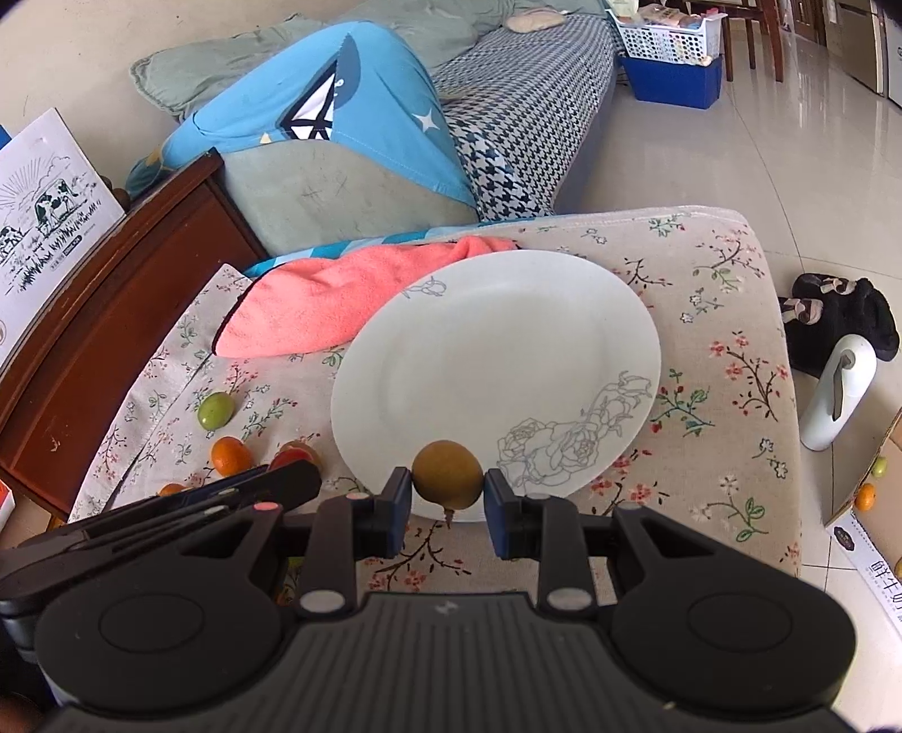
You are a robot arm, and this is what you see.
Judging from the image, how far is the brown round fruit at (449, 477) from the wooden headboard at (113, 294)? I get 46.3 cm.
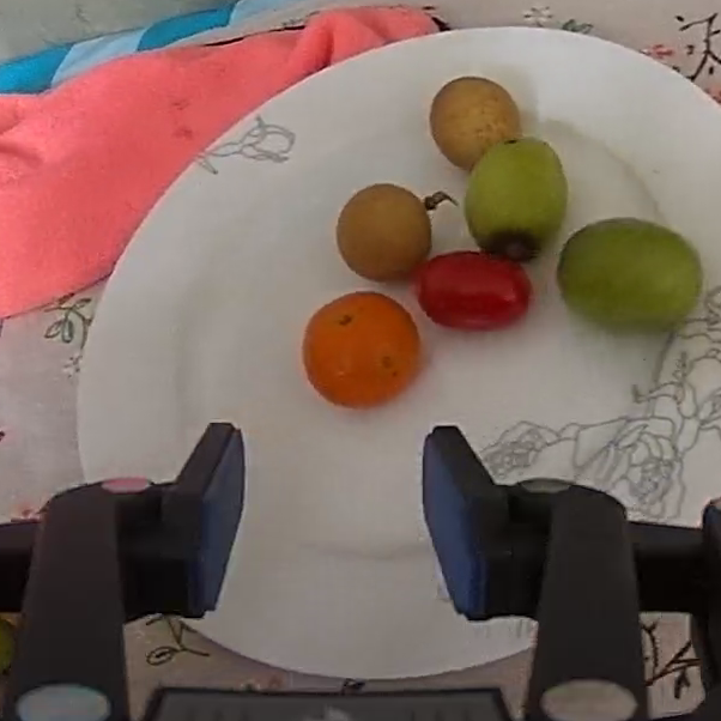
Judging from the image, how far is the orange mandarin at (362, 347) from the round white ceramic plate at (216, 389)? I get 5.9 cm.
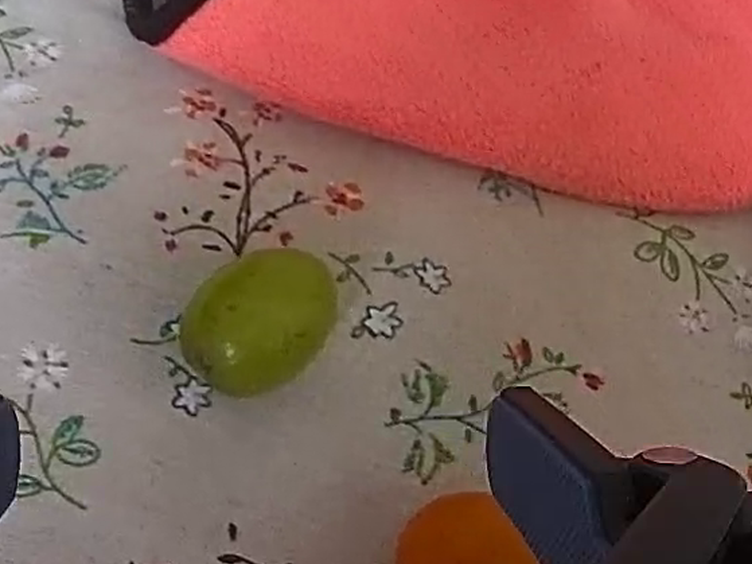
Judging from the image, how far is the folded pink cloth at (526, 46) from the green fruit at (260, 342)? I get 11.6 cm.
